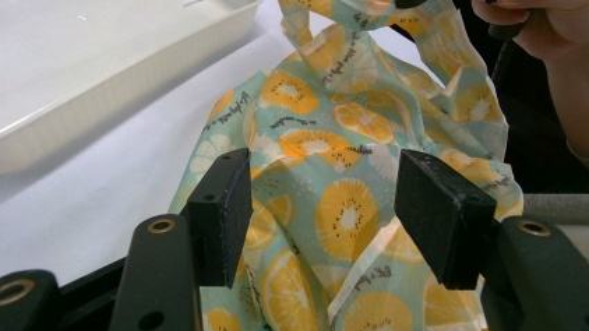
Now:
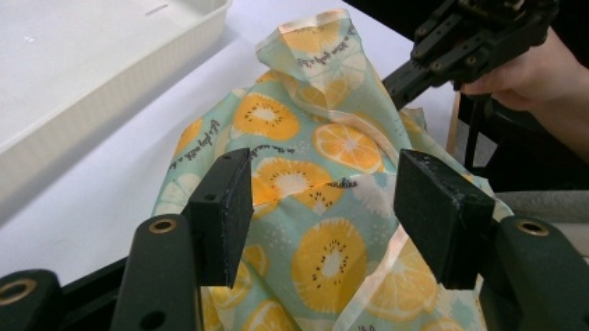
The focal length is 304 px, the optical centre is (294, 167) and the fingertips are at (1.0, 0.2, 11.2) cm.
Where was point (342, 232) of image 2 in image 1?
[358, 193]
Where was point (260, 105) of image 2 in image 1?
[285, 82]
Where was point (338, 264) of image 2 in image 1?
[354, 220]
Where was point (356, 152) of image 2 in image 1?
[371, 126]
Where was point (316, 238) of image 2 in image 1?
[336, 192]
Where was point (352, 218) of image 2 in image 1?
[366, 181]
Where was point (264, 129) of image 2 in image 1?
[288, 103]
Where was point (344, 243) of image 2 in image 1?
[359, 203]
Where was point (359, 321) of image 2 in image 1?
[375, 264]
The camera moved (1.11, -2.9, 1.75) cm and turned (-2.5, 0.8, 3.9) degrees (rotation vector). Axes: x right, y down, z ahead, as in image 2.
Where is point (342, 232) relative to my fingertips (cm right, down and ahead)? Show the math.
Match in image 1: (358, 193)
Lens distortion: small
With the camera's turn undone = (358, 193) rotated by (2.5, -0.8, -3.9) degrees = (355, 175)
Shift in y = 175 - 232 = -57 px
Pixels from centre = 175 - 167 = 8 px
Depth = (focal length * move down - pixels from centre * move ahead) / shift = (304 * (-2.9) - 8 * 1.75) / (-57) = (-881.6 - 14) / (-57) = -895.6 / (-57) = 15.7 cm
Right of the camera = (x - centre x) * depth / focal length = (342 - 294) * 15.7 / 304 = 2.5 cm
Down from the camera = (y - centre y) * depth / focal length = (232 - 167) * 15.7 / 304 = 3.4 cm
Offset = (right, down, depth) - fingertips = (2.5, 3.4, 15.7) - (1.0, 0.2, 11.2) = (1.5, 3.2, 4.5) cm
Between the fingers? no
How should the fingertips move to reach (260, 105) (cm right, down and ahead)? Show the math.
Match in image 1: (285, 82)
Lens distortion: small
With the camera's turn undone = (285, 82) rotated by (2.5, -0.8, -3.9) degrees = (274, 68)
Shift in y = 68 - 105 = -37 px
Pixels from centre = 68 - 167 = -99 px
Depth = (focal length * move down - pixels from centre * move ahead) / shift = (304 * (-2.9) - (-99) * 1.75) / (-37) = (-881.6 - (-173.25)) / (-37) = -708.35 / (-37) = 19.1 cm
Right of the camera = (x - centre x) * depth / focal length = (260 - 294) * 19.1 / 304 = -2.1 cm
Down from the camera = (y - centre y) * depth / focal length = (105 - 167) * 19.1 / 304 = -3.9 cm
Offset = (right, down, depth) - fingertips = (-2.1, -3.9, 19.1) - (1.0, 0.2, 11.2) = (-3.1, -4.1, 7.9) cm
Between the fingers? no
